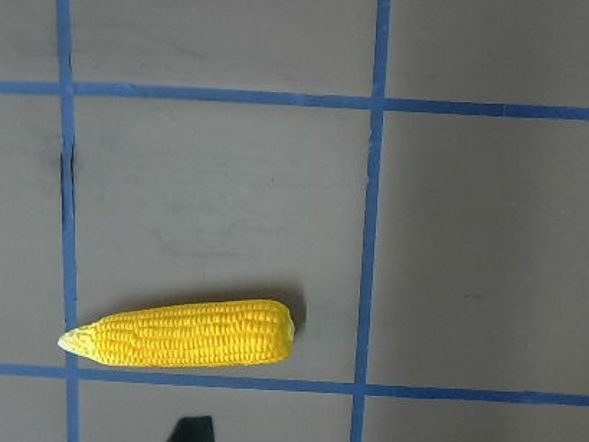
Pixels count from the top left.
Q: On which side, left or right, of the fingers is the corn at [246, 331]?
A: To bring the tool in line with the corn at [246, 331], nudge it left.
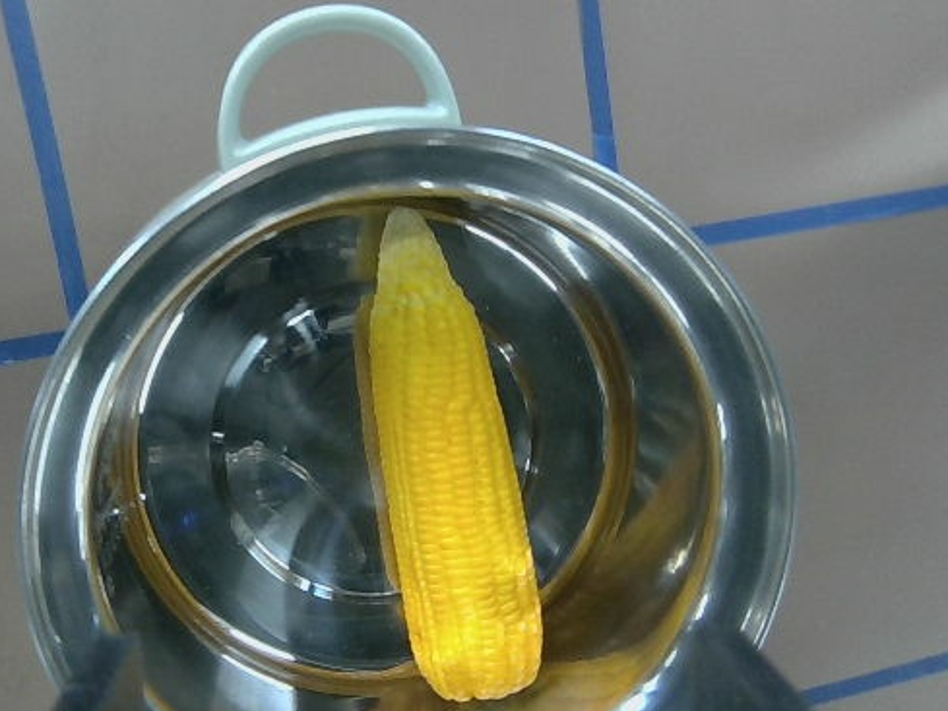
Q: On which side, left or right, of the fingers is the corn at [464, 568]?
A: To bring the tool in line with the corn at [464, 568], nudge it right.
